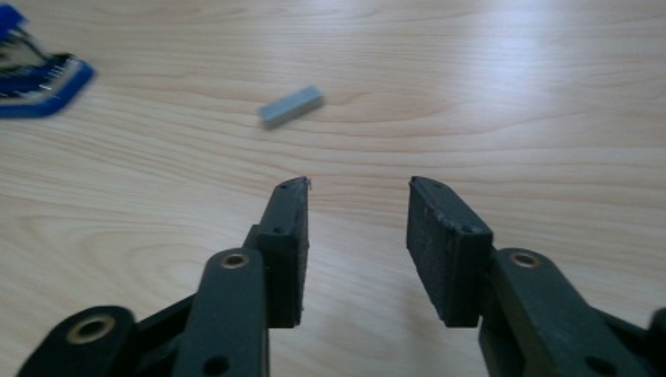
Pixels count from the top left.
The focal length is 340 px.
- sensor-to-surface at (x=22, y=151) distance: 22 cm
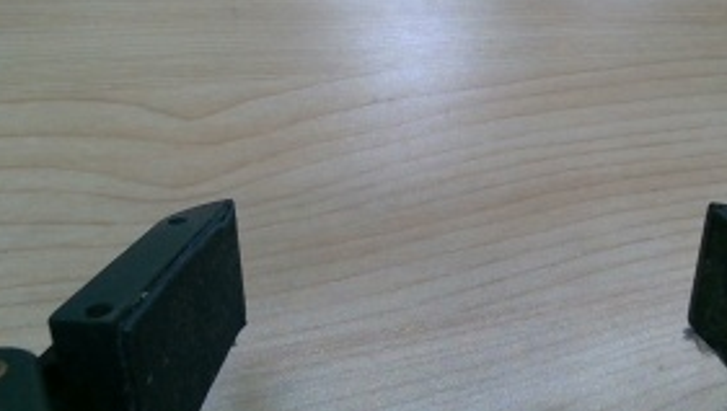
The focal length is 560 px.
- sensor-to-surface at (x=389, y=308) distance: 13 cm
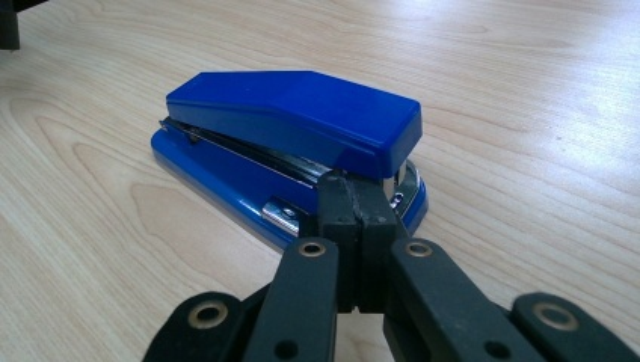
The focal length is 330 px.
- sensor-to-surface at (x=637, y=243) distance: 12 cm
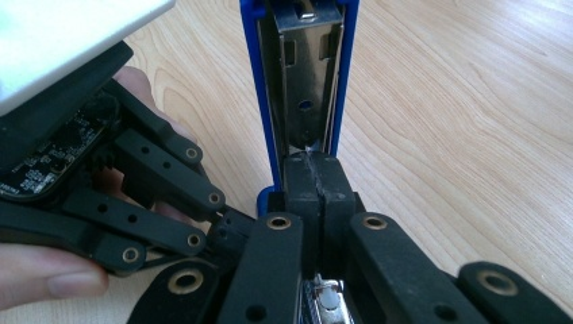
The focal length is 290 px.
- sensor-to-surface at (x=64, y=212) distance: 10 cm
